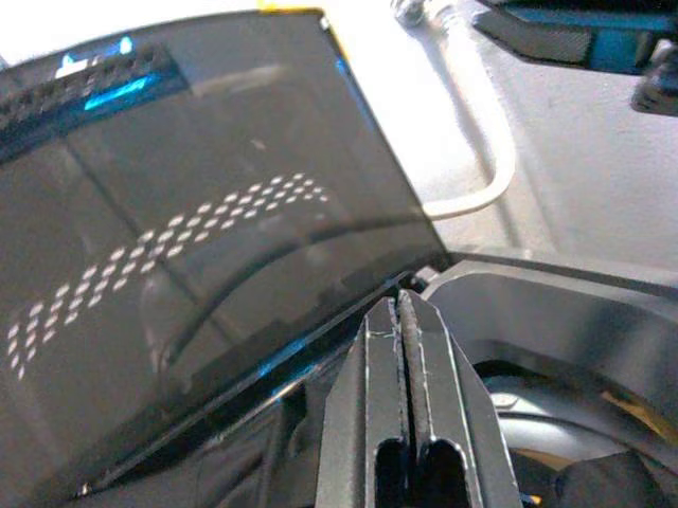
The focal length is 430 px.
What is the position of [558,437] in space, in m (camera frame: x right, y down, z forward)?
(0.177, 0.151, 0.350)

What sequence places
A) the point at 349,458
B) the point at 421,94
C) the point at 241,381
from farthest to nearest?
the point at 421,94 → the point at 241,381 → the point at 349,458

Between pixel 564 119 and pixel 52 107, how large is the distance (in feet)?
2.15

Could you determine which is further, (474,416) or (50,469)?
(50,469)

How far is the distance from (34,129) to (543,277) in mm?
378

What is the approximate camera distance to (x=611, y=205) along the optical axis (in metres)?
0.67

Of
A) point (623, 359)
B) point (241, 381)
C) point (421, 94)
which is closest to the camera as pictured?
point (623, 359)

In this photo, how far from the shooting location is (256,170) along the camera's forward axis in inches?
14.79

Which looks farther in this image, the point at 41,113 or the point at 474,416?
the point at 41,113

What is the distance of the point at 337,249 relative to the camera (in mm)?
408

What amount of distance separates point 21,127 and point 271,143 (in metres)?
0.18

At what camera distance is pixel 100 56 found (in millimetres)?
321

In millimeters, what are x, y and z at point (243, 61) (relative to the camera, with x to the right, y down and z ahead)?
(-85, -164, 367)

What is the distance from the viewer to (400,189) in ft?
1.42

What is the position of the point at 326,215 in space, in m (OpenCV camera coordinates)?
(-0.014, -0.035, 0.402)

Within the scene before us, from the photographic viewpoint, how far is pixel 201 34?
350mm

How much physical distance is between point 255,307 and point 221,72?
0.20 meters

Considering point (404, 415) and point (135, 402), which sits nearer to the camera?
point (404, 415)

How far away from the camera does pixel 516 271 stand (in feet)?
1.05

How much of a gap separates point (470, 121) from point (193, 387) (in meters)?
0.51

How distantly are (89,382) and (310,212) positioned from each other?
0.741 ft

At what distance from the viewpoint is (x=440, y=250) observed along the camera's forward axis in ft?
1.48

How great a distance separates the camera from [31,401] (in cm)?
31.8
